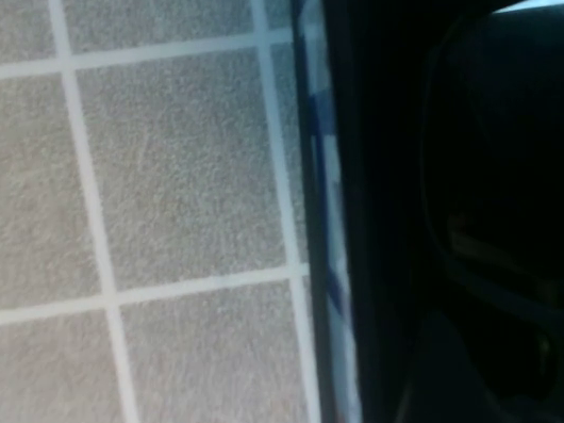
From where this photo was taken, how far away is the spot at [103, 98]? In centimetres, please. Leave out the unit.
Answer:
13.8
How far is it from the spot at [165, 337] over to the spot at [45, 160]? In centimetres, please. Leave out the unit.
Answer:
4.6
What is the distance between the camera and the spot at [59, 251]? In centimetres, please. Leave out the unit.
Answer:
14.1
Depth reading at the spot at [106, 391]? In centimetres, please. Leave out the unit.
Answer:
14.5
What's the camera's distance to the spot at [148, 400]? In centimetres, please. Leave out the unit.
Answer:
14.5
